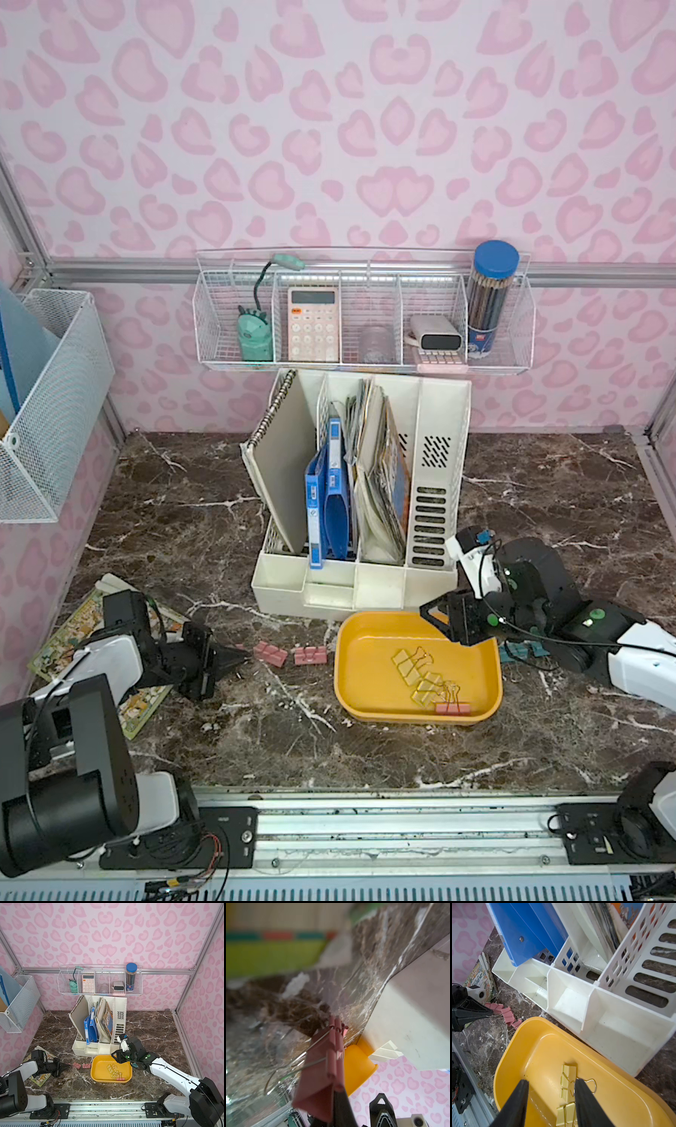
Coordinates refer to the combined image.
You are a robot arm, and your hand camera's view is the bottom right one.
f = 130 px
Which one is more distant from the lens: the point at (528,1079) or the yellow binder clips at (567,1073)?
the point at (528,1079)
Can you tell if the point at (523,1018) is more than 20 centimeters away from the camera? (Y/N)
Y
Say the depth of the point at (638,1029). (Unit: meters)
0.21 meters
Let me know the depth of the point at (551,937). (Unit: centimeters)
19 centimeters
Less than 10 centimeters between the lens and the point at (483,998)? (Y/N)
N
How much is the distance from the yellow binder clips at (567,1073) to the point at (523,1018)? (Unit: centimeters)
17 centimeters
